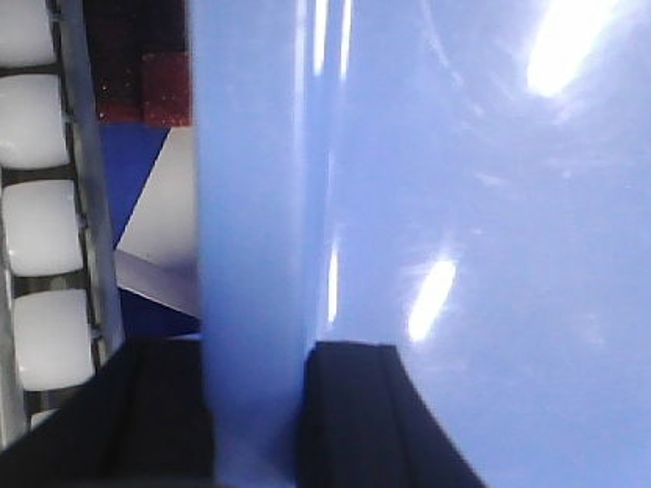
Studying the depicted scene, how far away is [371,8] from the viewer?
146 mm

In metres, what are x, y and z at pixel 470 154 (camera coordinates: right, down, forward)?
(0.029, -0.018, 0.160)

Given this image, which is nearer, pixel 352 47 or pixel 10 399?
pixel 352 47

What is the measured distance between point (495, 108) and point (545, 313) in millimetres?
49

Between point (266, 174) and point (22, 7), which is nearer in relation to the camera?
point (266, 174)

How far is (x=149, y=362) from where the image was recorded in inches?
4.02

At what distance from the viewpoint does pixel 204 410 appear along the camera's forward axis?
95mm

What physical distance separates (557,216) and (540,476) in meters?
0.064

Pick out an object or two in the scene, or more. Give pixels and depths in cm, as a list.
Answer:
- blue tray (510, 280): 17.4 cm

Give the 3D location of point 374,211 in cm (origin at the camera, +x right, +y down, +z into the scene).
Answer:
(1.1, -0.7, 16.9)

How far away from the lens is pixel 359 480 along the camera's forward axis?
83mm

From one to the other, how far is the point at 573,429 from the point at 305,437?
10.4cm

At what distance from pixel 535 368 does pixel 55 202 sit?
0.153 metres

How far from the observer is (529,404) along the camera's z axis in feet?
0.606

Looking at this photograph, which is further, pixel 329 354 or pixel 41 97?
pixel 41 97

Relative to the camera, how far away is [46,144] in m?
0.244

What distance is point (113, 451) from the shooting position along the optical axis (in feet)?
0.269

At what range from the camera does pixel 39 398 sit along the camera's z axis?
24.1 cm
